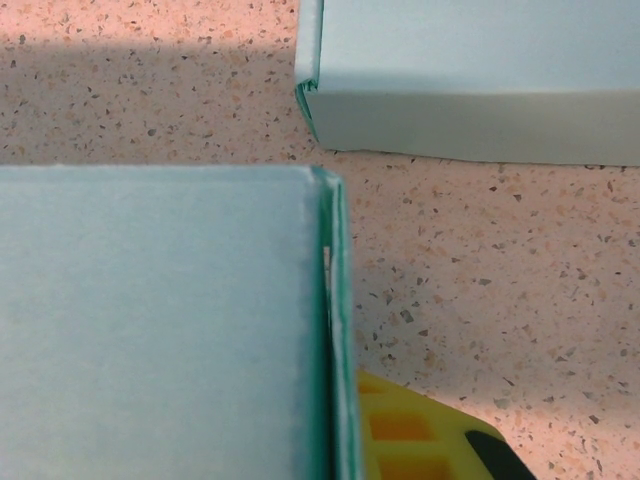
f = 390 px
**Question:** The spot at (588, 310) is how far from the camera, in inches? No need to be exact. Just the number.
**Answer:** 5

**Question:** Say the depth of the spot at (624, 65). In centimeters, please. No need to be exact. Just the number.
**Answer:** 9

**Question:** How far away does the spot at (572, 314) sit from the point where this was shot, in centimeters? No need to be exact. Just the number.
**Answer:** 13

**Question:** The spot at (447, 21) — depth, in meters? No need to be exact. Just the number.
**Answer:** 0.10

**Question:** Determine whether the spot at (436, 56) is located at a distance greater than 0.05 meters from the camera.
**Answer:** Yes.

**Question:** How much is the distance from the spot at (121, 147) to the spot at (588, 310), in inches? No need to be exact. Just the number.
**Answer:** 7

